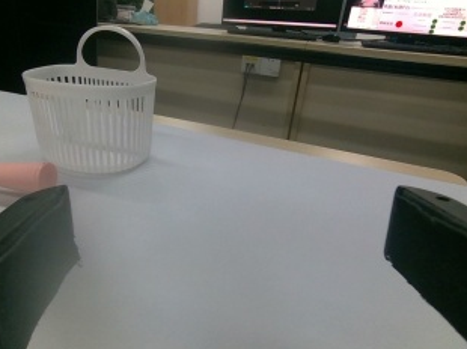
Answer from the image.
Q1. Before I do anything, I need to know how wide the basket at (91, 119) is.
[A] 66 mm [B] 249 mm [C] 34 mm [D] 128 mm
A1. D

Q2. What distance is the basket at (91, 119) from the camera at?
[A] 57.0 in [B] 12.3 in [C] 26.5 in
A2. B

